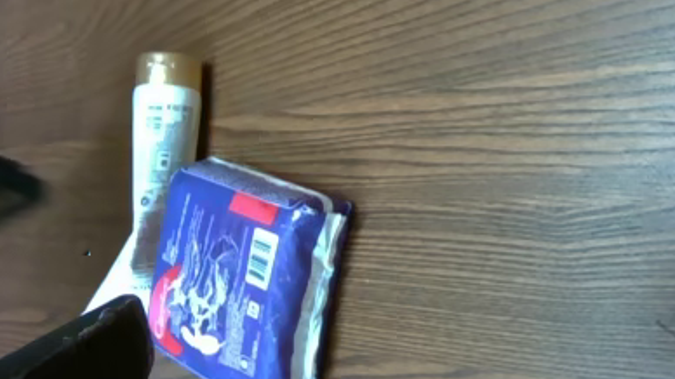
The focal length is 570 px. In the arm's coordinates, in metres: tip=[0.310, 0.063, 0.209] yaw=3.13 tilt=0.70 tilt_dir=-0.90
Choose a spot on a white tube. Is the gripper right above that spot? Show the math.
White tube: at (167, 87)
Spot straight below the gripper: (623, 225)
Offset right in the picture ≈ -0.307 m
Offset up in the picture ≈ 0.087 m
Picture right, in the arm's axes = (cos(yaw), sin(yaw)) = (cos(3.13), sin(3.13)) = (-1.000, 0.012)
Picture up, in the arm's axes = (-sin(yaw), cos(yaw)) = (-0.012, -1.000)
Move = offset right * picture right + offset up * picture up = -0.307 * (-1.000, 0.012) + 0.087 * (-0.012, -1.000) = (0.306, -0.091) m
New position = tip + move = (0.310, 0.063) + (0.306, -0.091) = (0.616, -0.028) m
Length of the move = sqrt(0.306^2 + (-0.091)^2) = 0.319 m
Lined up (within 0.02 m)? 0.319 >= 0.02, so no
